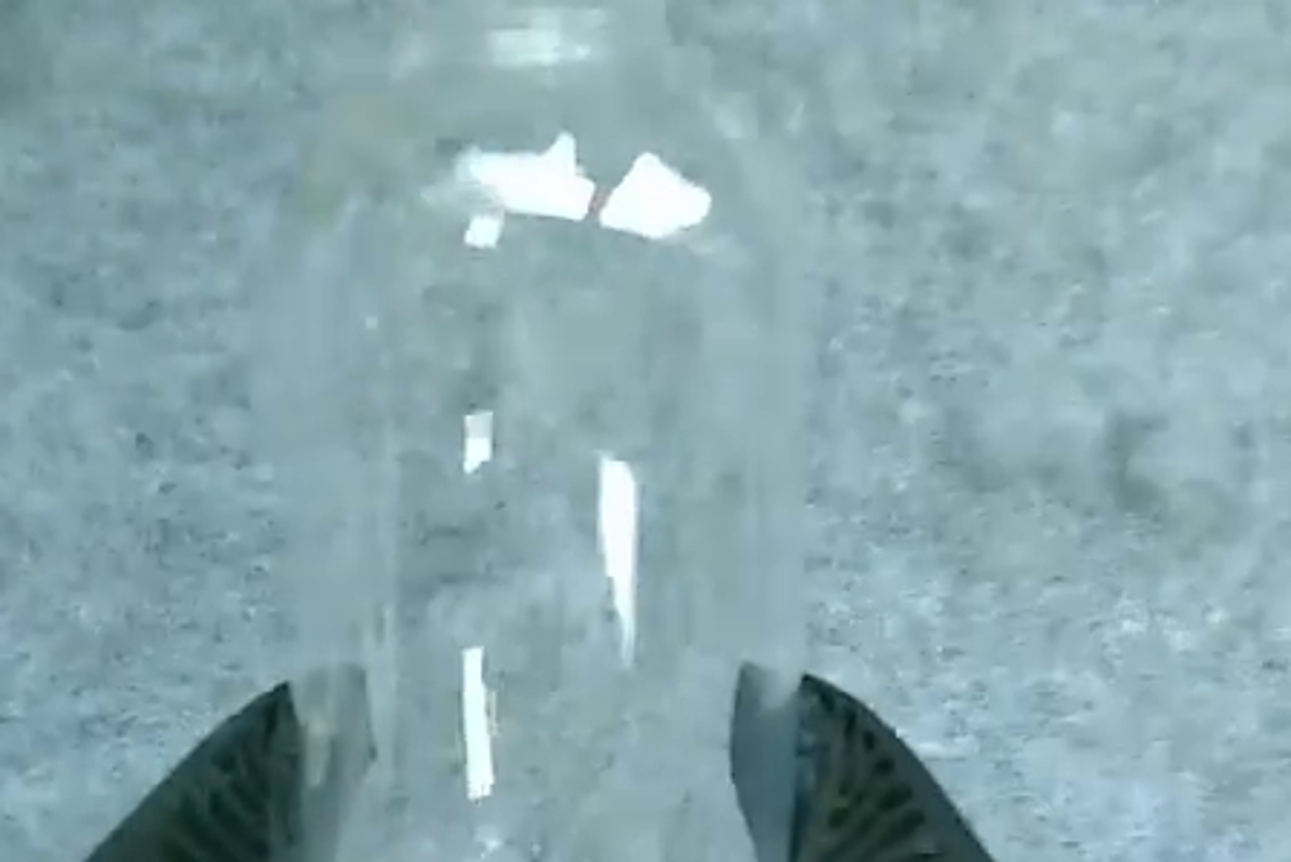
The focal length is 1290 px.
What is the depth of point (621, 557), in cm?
16.3
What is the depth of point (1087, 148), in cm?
19.1
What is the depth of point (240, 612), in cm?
17.7
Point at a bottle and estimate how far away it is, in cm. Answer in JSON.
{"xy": [546, 318], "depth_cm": 15.9}
